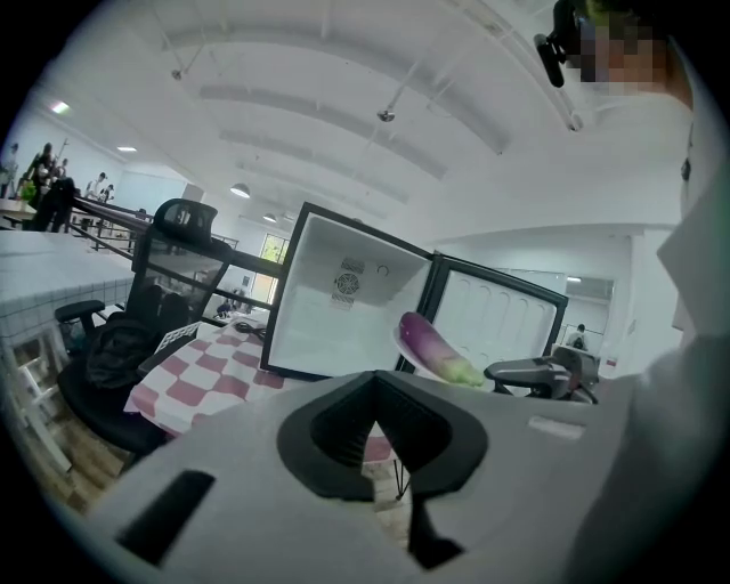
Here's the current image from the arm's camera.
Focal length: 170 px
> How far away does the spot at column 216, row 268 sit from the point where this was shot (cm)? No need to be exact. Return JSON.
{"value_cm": 61}
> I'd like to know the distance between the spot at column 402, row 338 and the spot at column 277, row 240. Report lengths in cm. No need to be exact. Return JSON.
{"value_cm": 600}
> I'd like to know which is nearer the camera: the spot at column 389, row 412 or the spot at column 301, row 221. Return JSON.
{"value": "spot at column 389, row 412"}
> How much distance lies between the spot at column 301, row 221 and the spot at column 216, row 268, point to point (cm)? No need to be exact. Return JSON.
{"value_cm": 54}
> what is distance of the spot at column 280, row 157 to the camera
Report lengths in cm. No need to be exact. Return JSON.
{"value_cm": 320}
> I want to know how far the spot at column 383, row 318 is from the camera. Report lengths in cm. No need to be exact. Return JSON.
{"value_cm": 72}
